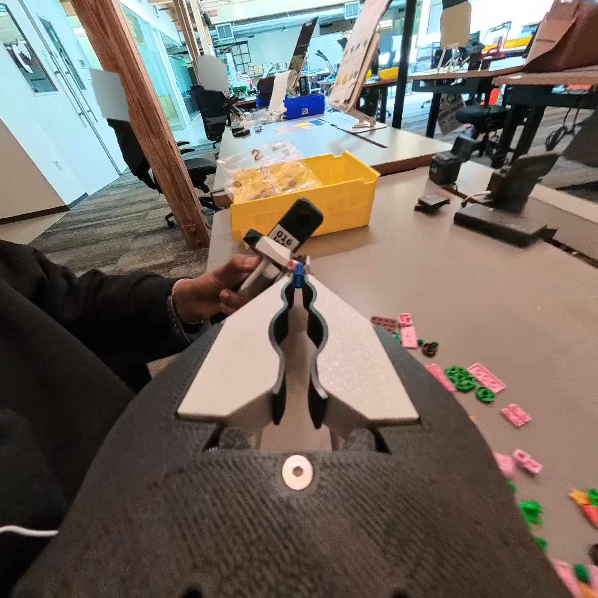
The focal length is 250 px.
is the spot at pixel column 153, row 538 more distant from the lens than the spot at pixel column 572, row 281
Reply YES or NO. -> NO
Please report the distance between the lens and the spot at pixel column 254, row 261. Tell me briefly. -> The depth is 255 mm.
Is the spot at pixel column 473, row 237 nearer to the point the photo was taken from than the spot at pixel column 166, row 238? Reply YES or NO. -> YES
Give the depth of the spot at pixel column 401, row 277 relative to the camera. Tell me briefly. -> 400 mm.
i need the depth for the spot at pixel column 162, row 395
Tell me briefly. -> The depth is 69 mm.
